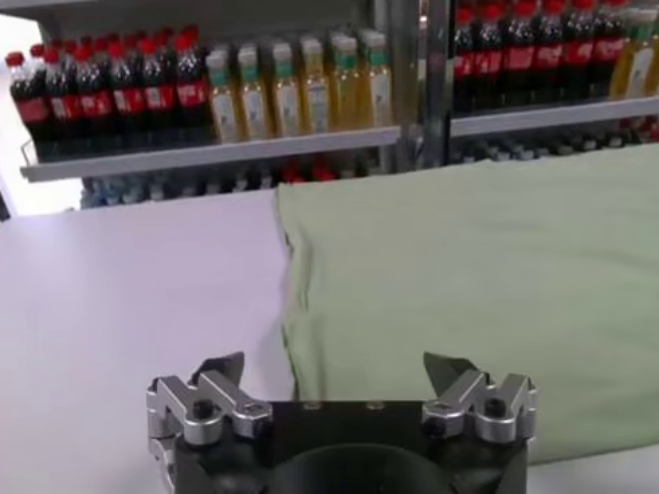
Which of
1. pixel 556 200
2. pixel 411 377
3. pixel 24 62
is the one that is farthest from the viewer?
pixel 24 62

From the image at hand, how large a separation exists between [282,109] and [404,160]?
316 mm

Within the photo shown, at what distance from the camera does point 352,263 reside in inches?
15.26

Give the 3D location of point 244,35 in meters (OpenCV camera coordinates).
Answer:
(-0.242, -0.601, 1.247)

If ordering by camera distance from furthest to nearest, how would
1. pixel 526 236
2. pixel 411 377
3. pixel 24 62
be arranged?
pixel 24 62 > pixel 526 236 > pixel 411 377

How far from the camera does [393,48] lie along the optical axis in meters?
1.018

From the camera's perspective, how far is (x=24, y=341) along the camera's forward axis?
313 millimetres

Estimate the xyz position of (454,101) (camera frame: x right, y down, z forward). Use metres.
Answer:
(0.301, -0.351, 1.078)

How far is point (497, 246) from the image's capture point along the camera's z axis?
40.2cm

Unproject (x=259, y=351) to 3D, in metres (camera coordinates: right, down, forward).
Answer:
(-0.048, 0.071, 0.297)

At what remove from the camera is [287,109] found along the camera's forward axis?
102.8 cm

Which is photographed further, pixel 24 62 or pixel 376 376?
pixel 24 62

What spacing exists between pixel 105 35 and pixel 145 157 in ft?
1.523

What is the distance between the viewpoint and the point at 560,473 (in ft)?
0.708

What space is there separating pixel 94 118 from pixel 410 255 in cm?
89.6

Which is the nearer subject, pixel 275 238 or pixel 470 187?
pixel 275 238

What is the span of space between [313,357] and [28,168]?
103.0 cm

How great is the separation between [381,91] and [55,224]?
0.772m

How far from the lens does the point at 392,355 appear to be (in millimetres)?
291

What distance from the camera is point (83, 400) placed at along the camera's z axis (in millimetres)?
262

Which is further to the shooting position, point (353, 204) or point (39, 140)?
point (39, 140)

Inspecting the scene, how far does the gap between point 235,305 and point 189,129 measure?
800 millimetres

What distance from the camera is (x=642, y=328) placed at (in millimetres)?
301
